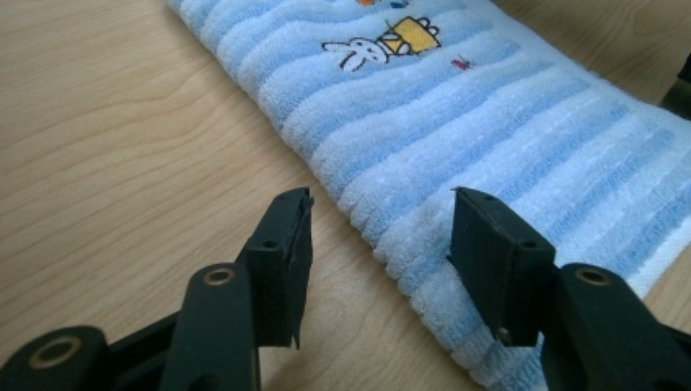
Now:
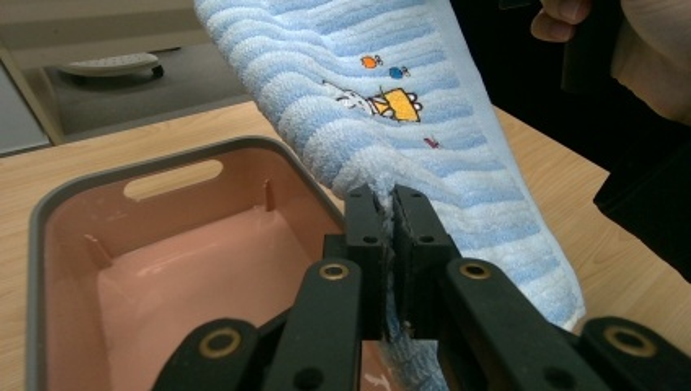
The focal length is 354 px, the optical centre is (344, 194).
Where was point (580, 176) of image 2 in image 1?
out of view
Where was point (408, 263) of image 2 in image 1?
on the gripper
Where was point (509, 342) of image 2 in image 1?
on the gripper
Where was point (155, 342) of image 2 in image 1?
out of view
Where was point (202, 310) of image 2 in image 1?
out of view
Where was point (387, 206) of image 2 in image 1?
moved
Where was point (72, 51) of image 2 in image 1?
out of view
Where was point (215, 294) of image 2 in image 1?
out of view
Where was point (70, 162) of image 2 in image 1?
out of view
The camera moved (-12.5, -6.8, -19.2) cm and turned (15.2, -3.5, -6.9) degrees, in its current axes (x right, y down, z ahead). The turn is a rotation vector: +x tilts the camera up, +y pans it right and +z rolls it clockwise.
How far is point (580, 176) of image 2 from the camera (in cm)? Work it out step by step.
Same point in image 1: out of view, so can't triangulate
Depth by eye ≈ 47.8 cm
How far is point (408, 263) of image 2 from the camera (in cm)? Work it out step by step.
Same point in image 1: it moves with the camera, so can't triangulate
Depth by eye ≈ 8.1 cm
